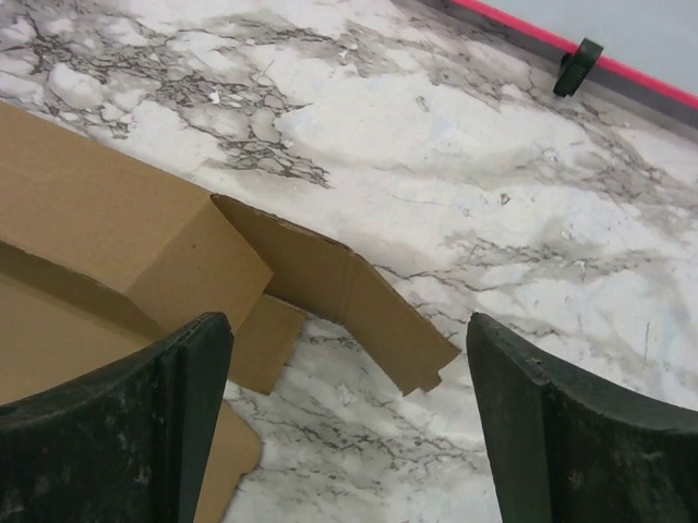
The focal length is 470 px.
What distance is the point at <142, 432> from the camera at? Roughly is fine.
Roughly 9 centimeters.

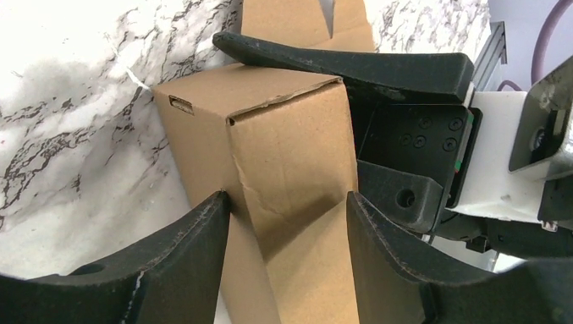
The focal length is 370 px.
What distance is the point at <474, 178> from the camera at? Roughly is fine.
Roughly 16 centimeters.

